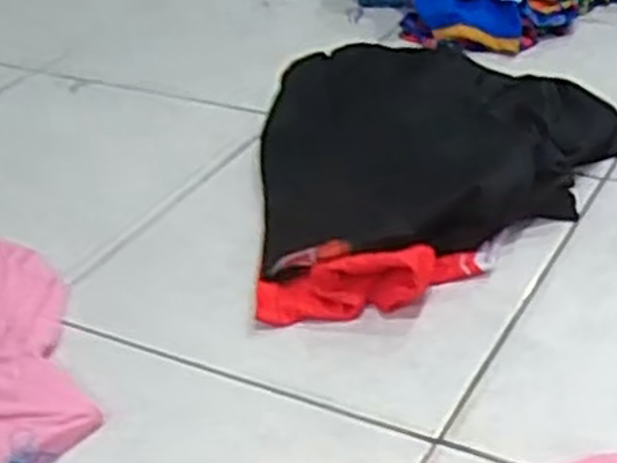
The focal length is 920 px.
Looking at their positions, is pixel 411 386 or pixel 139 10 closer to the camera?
pixel 411 386

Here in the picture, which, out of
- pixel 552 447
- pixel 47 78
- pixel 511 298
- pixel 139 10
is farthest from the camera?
pixel 139 10

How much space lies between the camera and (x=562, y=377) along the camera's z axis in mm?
707

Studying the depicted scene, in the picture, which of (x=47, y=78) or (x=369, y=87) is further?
(x=47, y=78)

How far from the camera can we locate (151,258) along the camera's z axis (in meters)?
0.933

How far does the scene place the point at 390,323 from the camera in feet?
2.569

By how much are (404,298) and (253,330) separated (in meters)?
0.133

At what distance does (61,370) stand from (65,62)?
0.708 meters

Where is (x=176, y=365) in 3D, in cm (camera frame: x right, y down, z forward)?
(-10.7, 11.1, 78.9)

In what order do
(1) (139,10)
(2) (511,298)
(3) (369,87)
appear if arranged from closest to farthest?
(2) (511,298)
(3) (369,87)
(1) (139,10)

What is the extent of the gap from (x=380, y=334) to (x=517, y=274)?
14.5 cm

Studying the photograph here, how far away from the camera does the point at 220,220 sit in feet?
3.194

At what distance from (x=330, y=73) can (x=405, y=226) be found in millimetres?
352

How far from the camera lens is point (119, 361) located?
2.633 feet

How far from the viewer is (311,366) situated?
761 millimetres

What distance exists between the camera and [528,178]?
2.843 feet

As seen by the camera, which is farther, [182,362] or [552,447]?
[182,362]

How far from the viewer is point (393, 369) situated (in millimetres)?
738

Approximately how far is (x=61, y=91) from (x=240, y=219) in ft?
1.531

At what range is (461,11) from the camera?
124.0 cm

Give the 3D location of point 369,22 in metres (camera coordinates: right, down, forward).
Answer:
(0.093, -0.310, 1.395)

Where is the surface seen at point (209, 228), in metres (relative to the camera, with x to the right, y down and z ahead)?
(-0.096, -0.002, 0.966)

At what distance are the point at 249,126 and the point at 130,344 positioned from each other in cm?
39.6
